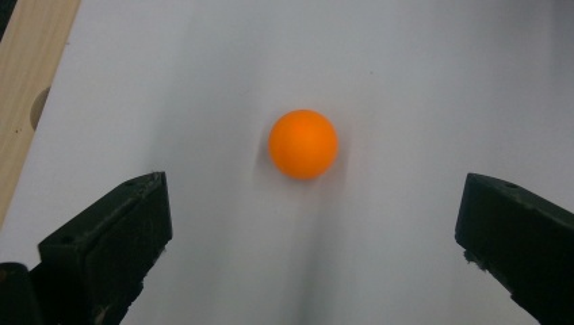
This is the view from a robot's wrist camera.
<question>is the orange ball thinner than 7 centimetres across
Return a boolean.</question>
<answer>true</answer>
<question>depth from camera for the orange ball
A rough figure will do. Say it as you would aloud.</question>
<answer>sixteen centimetres</answer>
